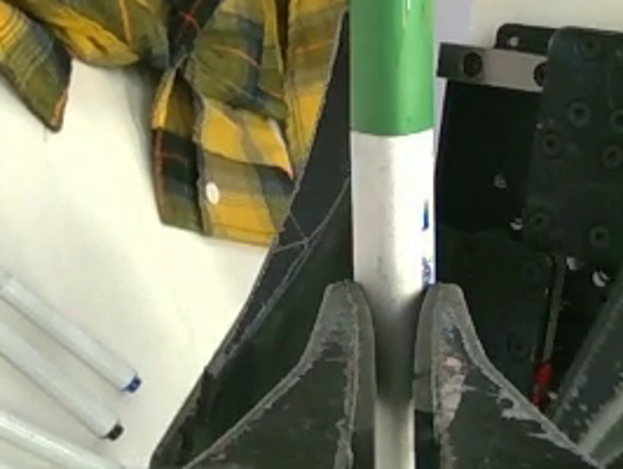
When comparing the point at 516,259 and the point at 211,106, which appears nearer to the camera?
the point at 516,259

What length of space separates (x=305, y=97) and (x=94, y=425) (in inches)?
12.04

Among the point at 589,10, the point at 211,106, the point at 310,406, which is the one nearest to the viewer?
the point at 310,406

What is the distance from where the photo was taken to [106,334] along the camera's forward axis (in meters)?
0.41

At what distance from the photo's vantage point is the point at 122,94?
0.51 m

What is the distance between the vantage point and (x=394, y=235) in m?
0.14

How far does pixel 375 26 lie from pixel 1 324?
0.902 feet

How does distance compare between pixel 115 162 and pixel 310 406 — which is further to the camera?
pixel 115 162

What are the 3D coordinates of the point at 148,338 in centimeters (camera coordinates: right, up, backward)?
(-7.3, -4.7, -43.3)

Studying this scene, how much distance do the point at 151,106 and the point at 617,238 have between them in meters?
0.37

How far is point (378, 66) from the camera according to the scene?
0.430 ft

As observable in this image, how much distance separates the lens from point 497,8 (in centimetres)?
21.8

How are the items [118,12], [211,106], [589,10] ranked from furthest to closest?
[211,106] > [118,12] > [589,10]

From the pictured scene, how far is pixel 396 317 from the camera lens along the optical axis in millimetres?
143

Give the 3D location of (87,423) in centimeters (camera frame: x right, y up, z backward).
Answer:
(-8.7, -7.4, -37.8)

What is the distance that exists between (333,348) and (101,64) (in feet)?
1.35

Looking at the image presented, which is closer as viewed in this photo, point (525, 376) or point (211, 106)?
point (525, 376)

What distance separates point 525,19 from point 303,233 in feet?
0.25

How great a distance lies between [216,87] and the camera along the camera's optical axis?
1.798 feet

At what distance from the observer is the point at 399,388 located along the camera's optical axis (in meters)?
0.15

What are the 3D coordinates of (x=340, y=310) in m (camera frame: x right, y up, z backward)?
(0.004, -0.011, -0.130)

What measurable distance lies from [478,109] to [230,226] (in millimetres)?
310

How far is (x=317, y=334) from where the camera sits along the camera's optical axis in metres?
0.12
